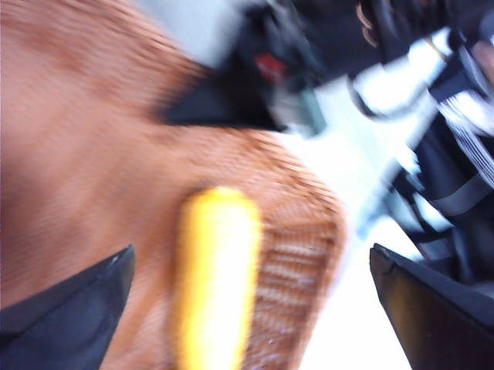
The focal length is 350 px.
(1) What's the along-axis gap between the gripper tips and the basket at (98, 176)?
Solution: Ignoring sideways offset, the basket at (98, 176) is ahead of the fingertips along the gripper's pointing direction by 12.6 centimetres.
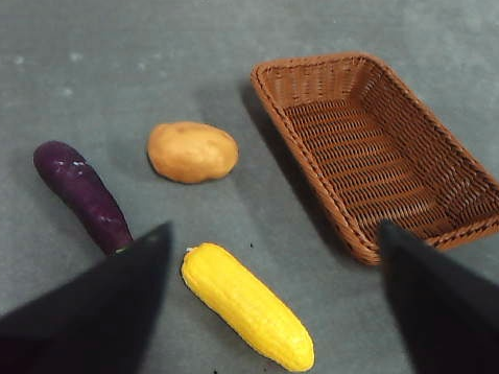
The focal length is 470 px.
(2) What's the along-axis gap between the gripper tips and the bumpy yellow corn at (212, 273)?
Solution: Ignoring sideways offset, the bumpy yellow corn at (212, 273) is ahead of the fingertips along the gripper's pointing direction by 21.0 centimetres.
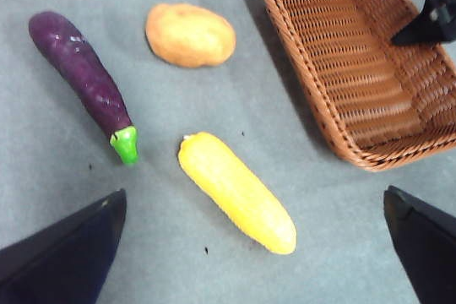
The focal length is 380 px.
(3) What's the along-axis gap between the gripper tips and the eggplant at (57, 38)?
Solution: Ignoring sideways offset, the eggplant at (57, 38) is ahead of the fingertips along the gripper's pointing direction by 23.4 centimetres.
